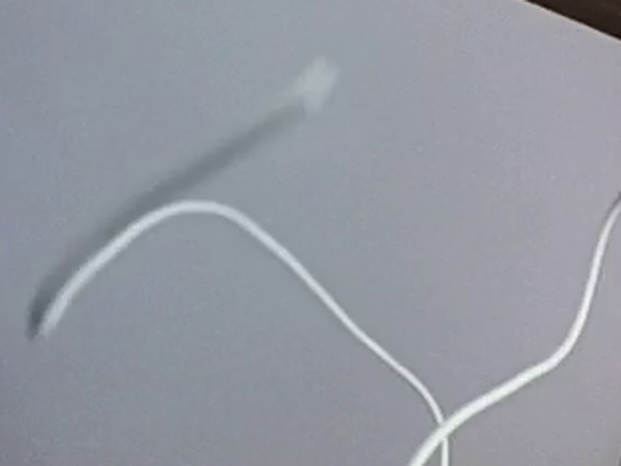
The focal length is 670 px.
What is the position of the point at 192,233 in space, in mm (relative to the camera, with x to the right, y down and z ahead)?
(-123, 1, 691)

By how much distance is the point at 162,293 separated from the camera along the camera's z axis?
686mm

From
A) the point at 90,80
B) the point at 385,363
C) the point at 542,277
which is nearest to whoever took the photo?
the point at 90,80

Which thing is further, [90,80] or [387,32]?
[387,32]

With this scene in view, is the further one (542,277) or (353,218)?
(542,277)

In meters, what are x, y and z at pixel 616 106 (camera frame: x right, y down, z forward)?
(0.444, -0.184, 0.895)

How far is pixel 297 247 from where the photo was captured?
73.7 cm

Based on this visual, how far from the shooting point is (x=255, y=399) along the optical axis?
74.0cm

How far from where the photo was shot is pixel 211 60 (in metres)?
0.67

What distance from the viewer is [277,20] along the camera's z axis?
27.34 inches

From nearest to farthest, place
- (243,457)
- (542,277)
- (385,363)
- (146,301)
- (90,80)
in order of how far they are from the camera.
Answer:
1. (90,80)
2. (146,301)
3. (243,457)
4. (385,363)
5. (542,277)

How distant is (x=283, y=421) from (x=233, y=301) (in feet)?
0.51

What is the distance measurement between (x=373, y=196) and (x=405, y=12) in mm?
218

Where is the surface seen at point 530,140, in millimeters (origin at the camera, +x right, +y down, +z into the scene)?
(288, -121, 841)

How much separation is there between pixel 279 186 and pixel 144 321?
204mm

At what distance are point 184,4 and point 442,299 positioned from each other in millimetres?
462

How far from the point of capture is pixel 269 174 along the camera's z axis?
714 mm

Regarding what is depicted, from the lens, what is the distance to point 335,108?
2.402 feet

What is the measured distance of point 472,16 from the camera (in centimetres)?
78.5

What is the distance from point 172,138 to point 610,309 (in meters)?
0.68

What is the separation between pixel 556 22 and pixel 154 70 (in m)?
0.54

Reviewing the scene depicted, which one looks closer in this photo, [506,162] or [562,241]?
[506,162]

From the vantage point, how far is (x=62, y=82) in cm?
62.1
